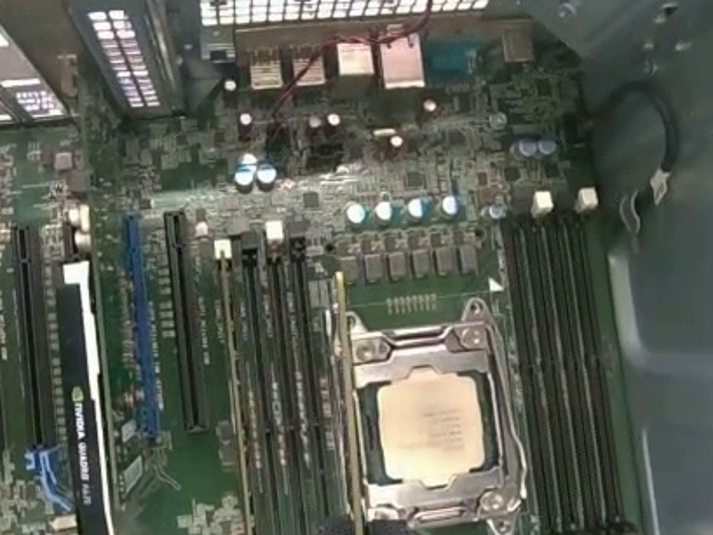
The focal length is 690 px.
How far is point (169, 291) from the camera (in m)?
0.287
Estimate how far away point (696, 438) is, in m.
0.261
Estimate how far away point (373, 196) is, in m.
0.300
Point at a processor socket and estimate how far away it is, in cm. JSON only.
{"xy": [441, 441], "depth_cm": 28.6}
